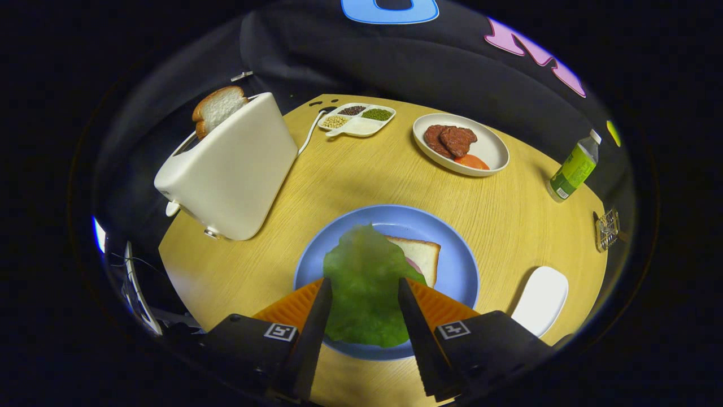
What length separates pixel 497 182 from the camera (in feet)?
0.887

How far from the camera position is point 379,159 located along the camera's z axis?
317 millimetres

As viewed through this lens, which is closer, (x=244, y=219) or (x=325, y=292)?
(x=325, y=292)

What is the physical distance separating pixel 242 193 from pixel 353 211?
0.484 feet

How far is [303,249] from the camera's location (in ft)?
0.773

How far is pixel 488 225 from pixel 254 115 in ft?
1.213

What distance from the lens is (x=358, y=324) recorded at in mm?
134

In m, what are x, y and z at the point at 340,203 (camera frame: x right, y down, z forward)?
(-0.039, -0.013, 0.271)

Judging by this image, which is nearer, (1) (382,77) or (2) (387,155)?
(2) (387,155)

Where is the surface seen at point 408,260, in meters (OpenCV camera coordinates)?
(0.044, 0.060, 0.186)

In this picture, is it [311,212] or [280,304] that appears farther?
[311,212]

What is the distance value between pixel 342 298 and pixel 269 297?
0.429 feet

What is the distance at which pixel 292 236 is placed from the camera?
248 millimetres

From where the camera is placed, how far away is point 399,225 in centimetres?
22.3

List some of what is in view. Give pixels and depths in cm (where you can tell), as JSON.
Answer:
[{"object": "orange-red slice", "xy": [470, 161], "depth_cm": 28.7}, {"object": "white cap", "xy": [595, 137]}, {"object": "empty oblong white tray", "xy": [541, 299]}, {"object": "tan crust", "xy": [421, 255], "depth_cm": 18.9}, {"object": "oval white tray", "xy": [491, 150], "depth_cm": 31.2}, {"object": "round light-blue plate", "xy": [457, 254], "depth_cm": 18.8}]

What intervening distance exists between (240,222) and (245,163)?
0.088 meters

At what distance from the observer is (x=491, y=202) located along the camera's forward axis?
24.9 centimetres

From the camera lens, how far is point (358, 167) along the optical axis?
0.308 m
